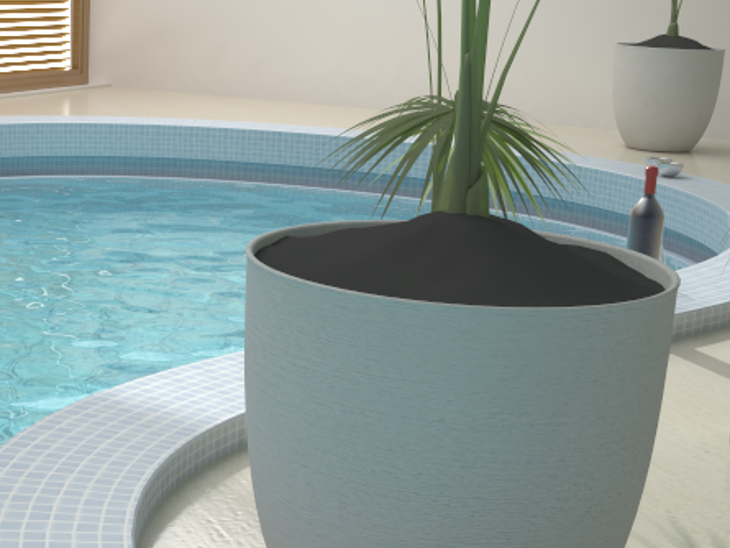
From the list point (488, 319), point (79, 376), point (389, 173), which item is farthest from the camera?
point (389, 173)

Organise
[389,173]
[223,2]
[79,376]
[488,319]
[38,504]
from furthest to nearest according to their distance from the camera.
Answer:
1. [223,2]
2. [389,173]
3. [79,376]
4. [38,504]
5. [488,319]

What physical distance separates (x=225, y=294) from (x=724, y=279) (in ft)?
6.38

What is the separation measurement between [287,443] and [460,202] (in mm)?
460

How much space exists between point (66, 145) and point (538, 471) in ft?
23.0

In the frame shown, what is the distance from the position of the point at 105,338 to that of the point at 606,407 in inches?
129

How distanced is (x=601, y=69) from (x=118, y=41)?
3.95 meters

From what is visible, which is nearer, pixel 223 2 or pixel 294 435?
pixel 294 435

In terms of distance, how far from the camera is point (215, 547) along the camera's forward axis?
274 cm

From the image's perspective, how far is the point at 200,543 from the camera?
9.01 ft

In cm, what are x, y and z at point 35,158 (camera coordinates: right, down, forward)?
(-201, -71, 871)

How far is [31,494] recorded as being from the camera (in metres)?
2.71

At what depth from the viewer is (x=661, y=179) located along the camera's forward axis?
297 inches

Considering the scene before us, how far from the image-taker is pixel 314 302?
2.07 metres

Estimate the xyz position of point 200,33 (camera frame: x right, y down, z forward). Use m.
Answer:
(-1.31, -1.93, 11.60)

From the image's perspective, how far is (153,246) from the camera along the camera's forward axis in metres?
6.80

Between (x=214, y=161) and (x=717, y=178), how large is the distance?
2928mm

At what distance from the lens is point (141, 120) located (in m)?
8.93

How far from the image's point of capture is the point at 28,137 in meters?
8.56

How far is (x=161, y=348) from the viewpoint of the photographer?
16.6ft

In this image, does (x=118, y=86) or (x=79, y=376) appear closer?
(x=79, y=376)

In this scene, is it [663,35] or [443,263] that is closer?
[443,263]

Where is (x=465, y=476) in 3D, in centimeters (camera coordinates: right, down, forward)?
(14, 28, 204)
